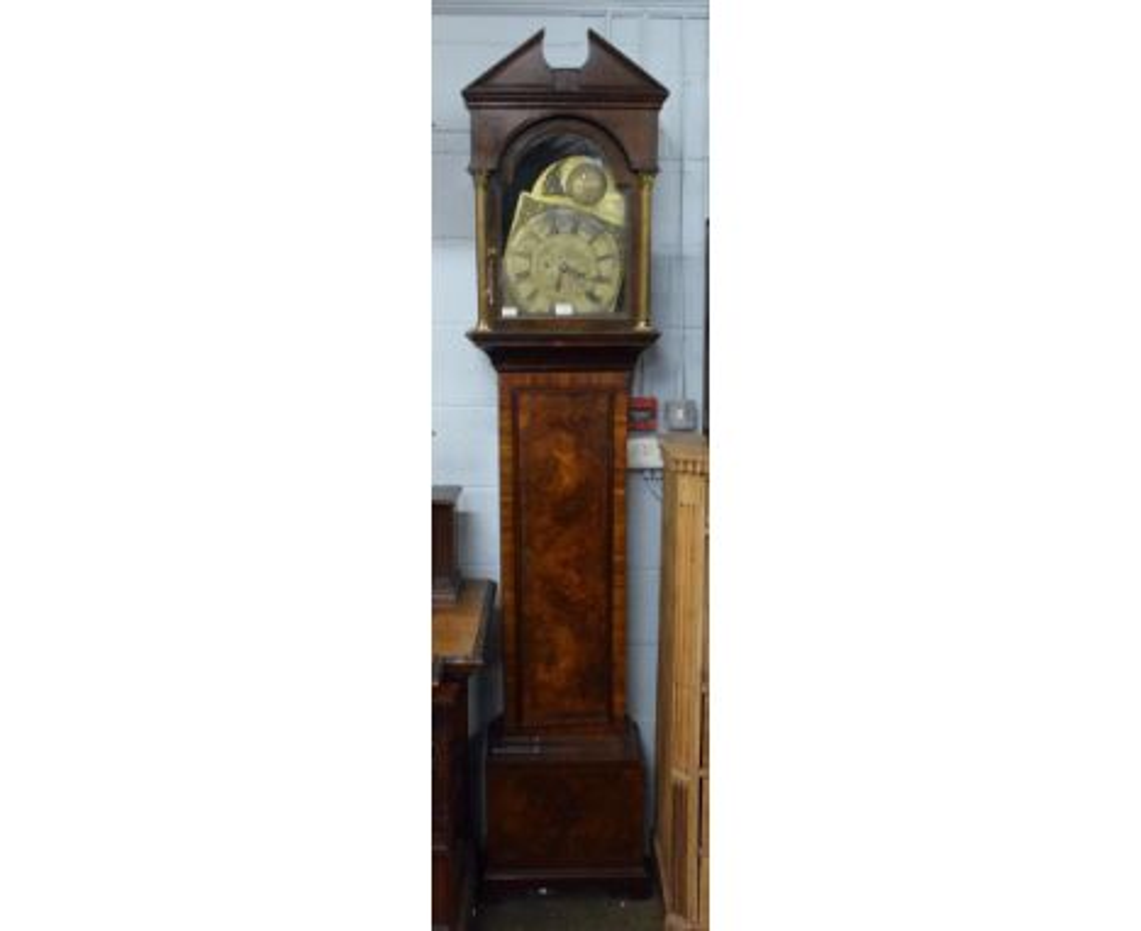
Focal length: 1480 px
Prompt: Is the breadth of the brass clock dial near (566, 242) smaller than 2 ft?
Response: Yes.

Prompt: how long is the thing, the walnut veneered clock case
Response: Approximately 7.1 ft.

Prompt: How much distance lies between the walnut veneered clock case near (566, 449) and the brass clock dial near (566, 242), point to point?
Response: Approximately 1.7 ft.

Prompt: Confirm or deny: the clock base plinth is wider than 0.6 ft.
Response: Yes.

